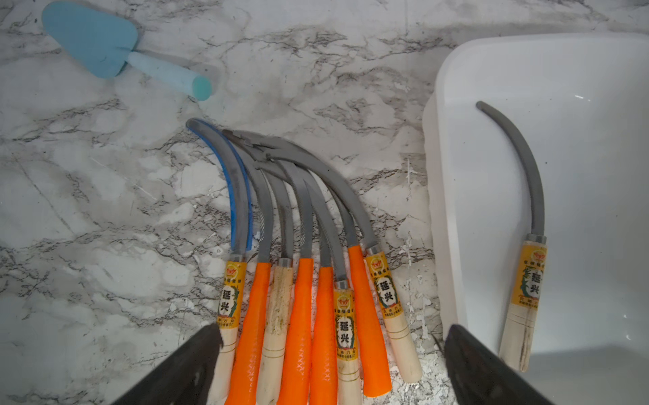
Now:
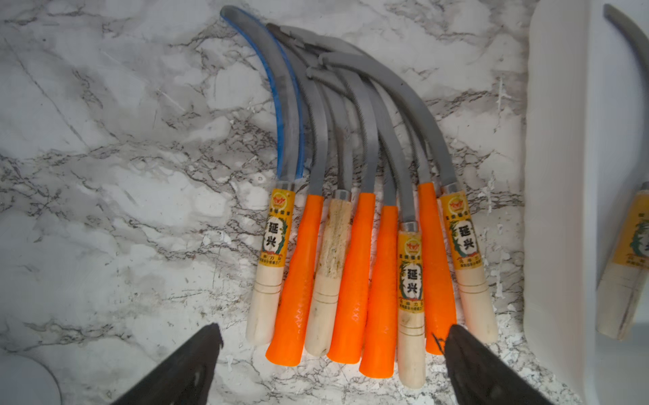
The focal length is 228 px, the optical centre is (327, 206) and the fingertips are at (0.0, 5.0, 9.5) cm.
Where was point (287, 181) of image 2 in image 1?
[238, 254]
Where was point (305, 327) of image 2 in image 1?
[256, 381]
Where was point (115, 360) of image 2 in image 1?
out of view
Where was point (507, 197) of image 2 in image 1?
[423, 252]
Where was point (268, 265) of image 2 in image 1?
[222, 327]
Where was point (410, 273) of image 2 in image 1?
[342, 325]
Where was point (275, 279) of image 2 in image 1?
[229, 339]
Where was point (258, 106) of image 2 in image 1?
[216, 192]
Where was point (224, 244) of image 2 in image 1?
[188, 309]
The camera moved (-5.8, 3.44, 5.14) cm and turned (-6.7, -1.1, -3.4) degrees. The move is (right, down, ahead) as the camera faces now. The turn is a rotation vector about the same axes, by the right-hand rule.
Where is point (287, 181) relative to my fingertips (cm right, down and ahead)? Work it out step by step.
Match in image 1: (238, 254)
Lens distortion: small
With the camera's turn undone = (238, 254) rotated by (6.7, 1.1, 3.4) degrees = (243, 221)
Parallax in x = 243 - 287 = -44 px
Pixels from centre = 243 - 327 = -84 px
Depth = (focal length * move right - pixels from centre * move ahead) / parallax = (228 * (-5.8) - (-84) * 5.14) / (-44) = (-1322.4 - (-431.76)) / (-44) = -890.64 / (-44) = 20.2 cm
Right of the camera = (x - centre x) * depth / focal length = (287 - 327) * 20.2 / 228 = -3.5 cm
Down from the camera = (y - centre y) * depth / focal length = (181 - 206) * 20.2 / 228 = -2.2 cm
From the fingertips = (right, down, depth) - fingertips = (-3.5, -2.2, 20.2) - (0.0, 5.0, 9.5) = (-3.5, -7.2, 10.7) cm
Between the fingers? no
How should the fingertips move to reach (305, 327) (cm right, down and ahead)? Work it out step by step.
Match in image 1: (256, 381)
Lens distortion: small
With the camera's turn undone = (256, 381) rotated by (6.7, 1.1, 3.4) degrees = (257, 337)
Parallax in x = 257 - 305 = -48 px
Pixels from centre = 257 - 327 = -70 px
Depth = (focal length * move right - pixels from centre * move ahead) / parallax = (228 * (-5.8) - (-70) * 5.14) / (-48) = (-1322.4 - (-359.8)) / (-48) = -962.6 / (-48) = 20.1 cm
Right of the camera: about -1.9 cm
Down from the camera: about 10.1 cm
From the fingertips = (right, down, depth) - fingertips = (-1.9, 10.1, 20.1) - (0.0, 5.0, 9.5) = (-1.9, 5.1, 10.6) cm
Between the fingers? no
